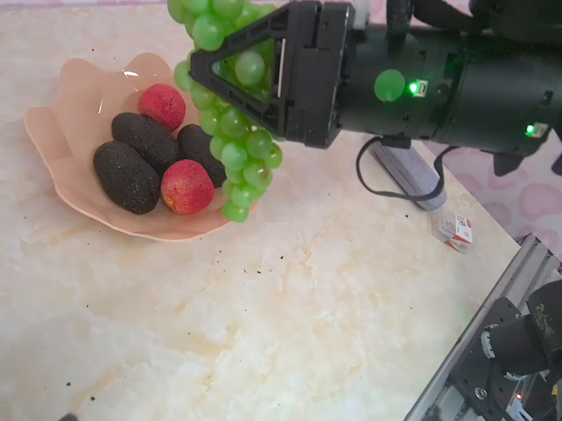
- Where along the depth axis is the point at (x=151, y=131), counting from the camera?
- 37.8 centimetres.
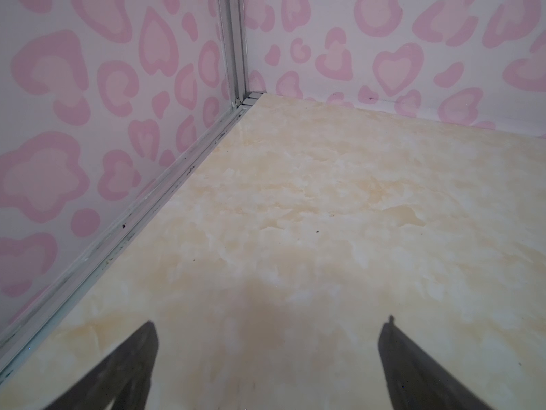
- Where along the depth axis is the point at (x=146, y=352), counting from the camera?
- 8.5 centimetres.
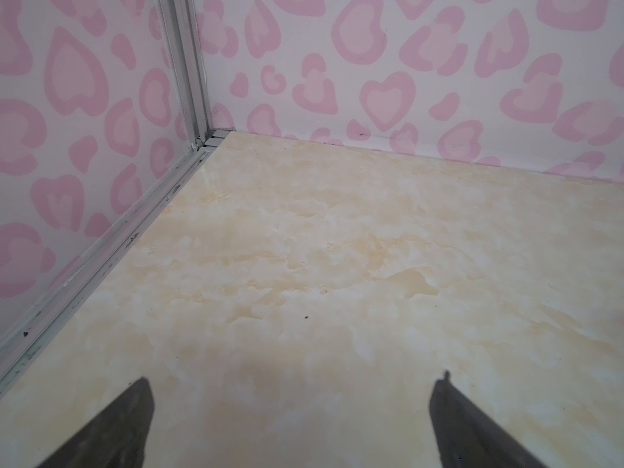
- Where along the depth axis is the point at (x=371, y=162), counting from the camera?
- 39.9 centimetres.
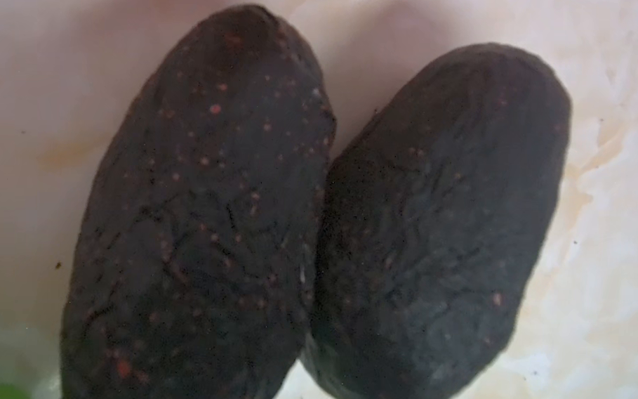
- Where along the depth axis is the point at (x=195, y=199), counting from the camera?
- 8.2 centimetres.
